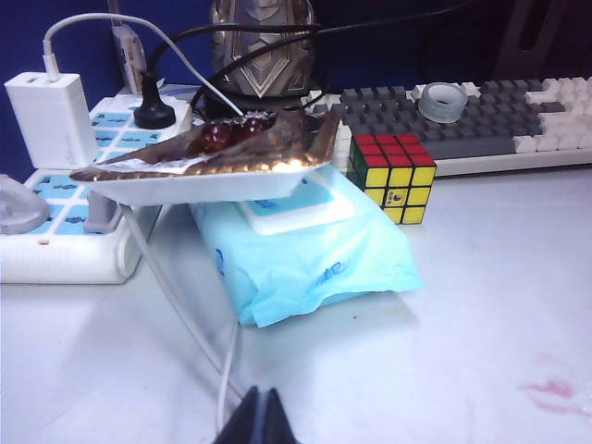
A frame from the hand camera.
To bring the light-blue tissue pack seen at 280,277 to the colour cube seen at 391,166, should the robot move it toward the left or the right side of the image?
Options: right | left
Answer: right
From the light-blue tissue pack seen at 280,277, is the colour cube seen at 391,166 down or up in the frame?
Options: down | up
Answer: up
